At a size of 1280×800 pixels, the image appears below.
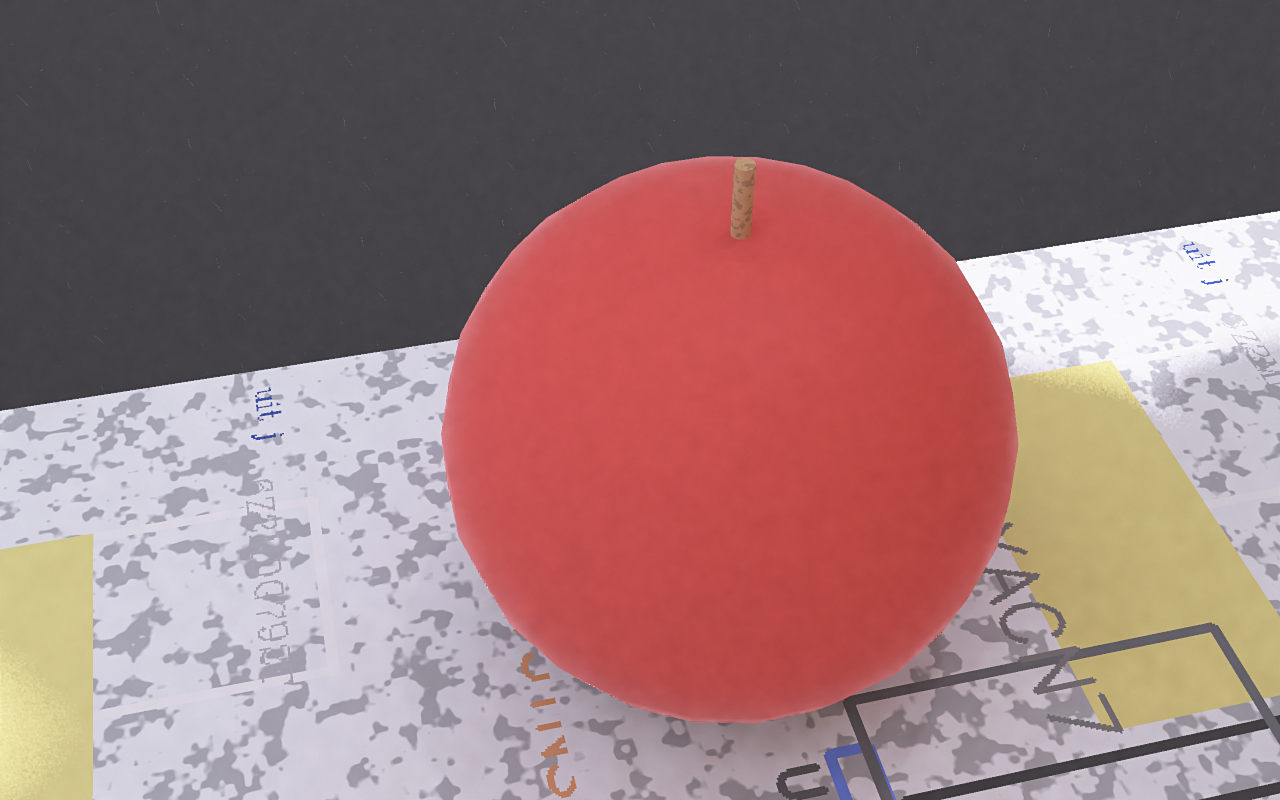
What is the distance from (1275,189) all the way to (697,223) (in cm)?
69.6

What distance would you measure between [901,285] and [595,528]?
0.05 metres

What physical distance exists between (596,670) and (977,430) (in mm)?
55

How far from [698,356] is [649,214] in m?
0.02

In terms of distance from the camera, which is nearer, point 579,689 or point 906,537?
point 906,537

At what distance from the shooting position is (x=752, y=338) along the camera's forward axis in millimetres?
181

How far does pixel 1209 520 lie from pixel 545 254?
122 mm

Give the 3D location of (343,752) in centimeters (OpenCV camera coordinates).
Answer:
(-4.1, 4.9, 22.1)

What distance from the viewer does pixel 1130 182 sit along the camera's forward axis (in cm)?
77.8

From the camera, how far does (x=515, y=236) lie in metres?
0.71

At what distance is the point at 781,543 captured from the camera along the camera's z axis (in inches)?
7.06

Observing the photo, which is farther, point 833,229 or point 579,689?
point 579,689

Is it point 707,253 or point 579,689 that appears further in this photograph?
point 579,689

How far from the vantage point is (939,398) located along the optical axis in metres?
0.19

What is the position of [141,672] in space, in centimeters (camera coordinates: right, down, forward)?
(-7.2, 4.0, 23.0)

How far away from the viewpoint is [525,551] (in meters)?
0.19

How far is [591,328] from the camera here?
18.6 centimetres

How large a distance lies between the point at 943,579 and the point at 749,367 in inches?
1.46

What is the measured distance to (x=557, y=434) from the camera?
184 millimetres

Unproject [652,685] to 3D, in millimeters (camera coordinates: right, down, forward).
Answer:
(2, 35, 195)

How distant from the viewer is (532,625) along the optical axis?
0.20 m
